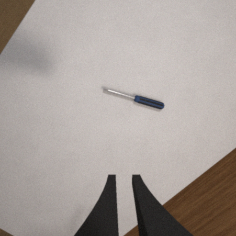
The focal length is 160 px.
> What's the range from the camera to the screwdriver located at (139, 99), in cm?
35.3
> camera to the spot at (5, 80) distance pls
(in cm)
33.9
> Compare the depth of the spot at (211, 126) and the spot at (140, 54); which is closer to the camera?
spot at (140, 54)
